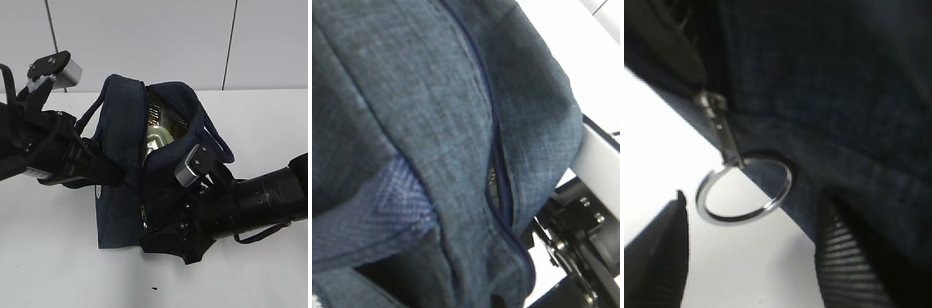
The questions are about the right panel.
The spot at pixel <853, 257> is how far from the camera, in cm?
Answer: 9.0 centimetres.
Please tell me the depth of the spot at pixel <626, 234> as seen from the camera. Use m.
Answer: 0.205 metres.
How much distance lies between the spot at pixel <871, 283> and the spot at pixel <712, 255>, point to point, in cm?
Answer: 11.7 centimetres.
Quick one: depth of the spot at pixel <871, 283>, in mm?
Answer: 78 millimetres.
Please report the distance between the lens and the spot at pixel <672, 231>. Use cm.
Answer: 9.7 centimetres.
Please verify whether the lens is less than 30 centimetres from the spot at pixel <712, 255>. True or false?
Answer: True.
